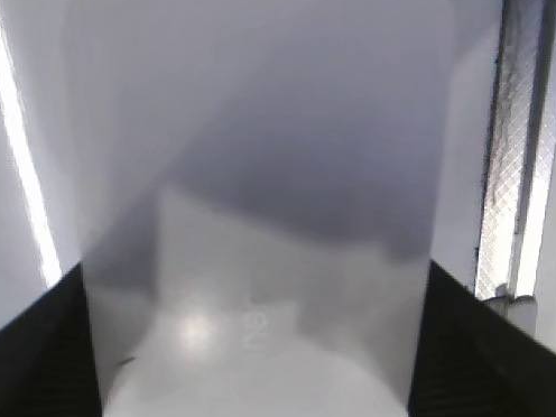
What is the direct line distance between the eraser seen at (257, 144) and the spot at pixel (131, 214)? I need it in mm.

24 millimeters

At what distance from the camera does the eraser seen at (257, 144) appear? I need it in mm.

It's roughly 87 millimeters from the lens.

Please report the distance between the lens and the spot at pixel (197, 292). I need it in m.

It's about 0.097 meters away.

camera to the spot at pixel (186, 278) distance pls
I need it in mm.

96 millimeters from the camera.

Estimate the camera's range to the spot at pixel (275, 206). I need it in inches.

About 3.6 inches from the camera.

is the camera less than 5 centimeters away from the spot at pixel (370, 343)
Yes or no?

No.

